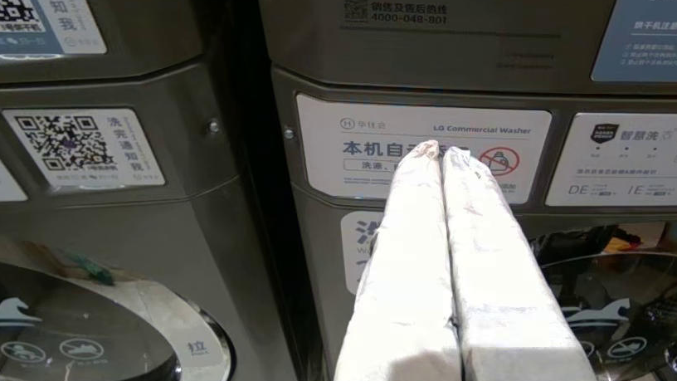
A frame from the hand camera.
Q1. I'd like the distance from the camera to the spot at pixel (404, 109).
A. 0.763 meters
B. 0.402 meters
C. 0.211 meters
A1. B

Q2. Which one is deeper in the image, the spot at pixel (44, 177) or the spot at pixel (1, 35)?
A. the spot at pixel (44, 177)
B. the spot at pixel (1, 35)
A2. A

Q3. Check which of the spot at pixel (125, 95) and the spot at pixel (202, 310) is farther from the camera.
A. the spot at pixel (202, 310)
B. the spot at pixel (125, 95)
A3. A

